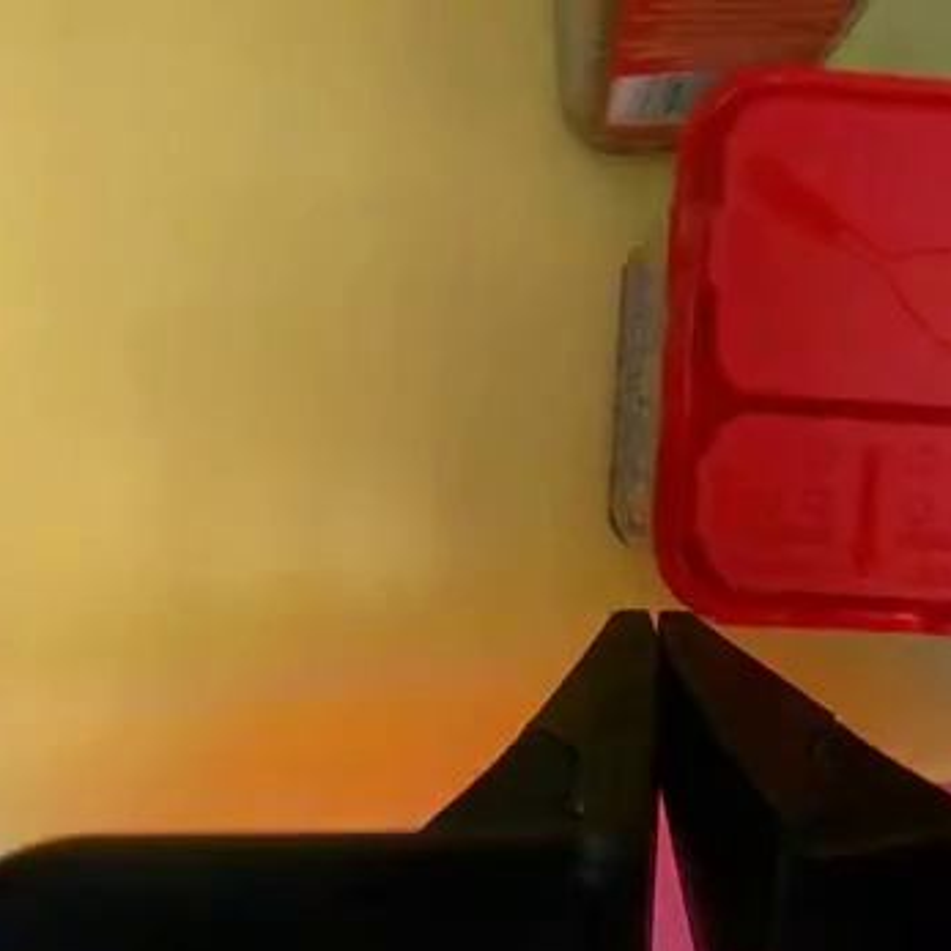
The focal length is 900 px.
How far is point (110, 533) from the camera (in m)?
0.181
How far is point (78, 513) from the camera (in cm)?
18.1
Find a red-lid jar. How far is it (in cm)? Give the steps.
Pixel: (845, 289)
Edge pixels: (822, 626), (858, 76)
Size in the image = √((858 − 822)² + (626 − 76)²) = 551 px
Actual size ≈ 6.0 cm
Depth = focal length × actual size ÷ size in the image = 900 × 6.0 ÷ 551 = 9.8 cm
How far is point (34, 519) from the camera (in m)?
0.181
